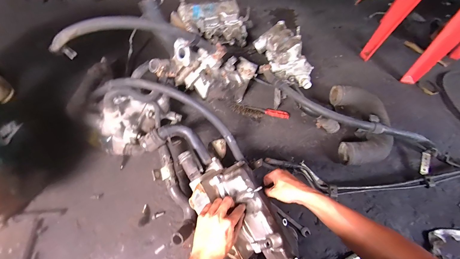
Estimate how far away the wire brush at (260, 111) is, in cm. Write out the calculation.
Opposite edges: (231, 107), (289, 117)
Physical span across the view ≈ 23.2 cm
Span in the image = sqrt((289 - 231)^2 + (117 - 107)^2) = 59 px
Focal length ≈ 210 px
Distance from the camera = focal length * physical span / span in the image = 210 * 23.2 / 59 = 82.6 cm
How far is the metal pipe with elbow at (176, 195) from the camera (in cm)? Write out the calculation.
Opposite edges: (159, 147), (186, 239)
Physical span across the view ≈ 27.5 cm
Span in the image = sqrt((186 - 159)^2 + (239 - 147)^2) = 96 px
Distance from the camera = focal length * physical span / span in the image = 210 * 27.5 / 96 = 60.2 cm
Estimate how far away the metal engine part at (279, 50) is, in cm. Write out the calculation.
Opposite edges: (268, 29), (311, 86)
Physical span across the view ≈ 28.1 cm
Span in the image = sqrt((311 - 268)^2 + (86 - 29)^2) = 71 px
Distance from the camera = focal length * physical span / span in the image = 210 * 28.1 / 71 = 83.1 cm
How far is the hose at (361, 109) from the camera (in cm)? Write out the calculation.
Opposite edges: (358, 87), (358, 165)
Physical span across the view ≈ 27.5 cm
Span in the image = 165 - 87 = 78 px
Distance from the camera = focal length * physical span / span in the image = 210 * 27.5 / 78 = 74.0 cm
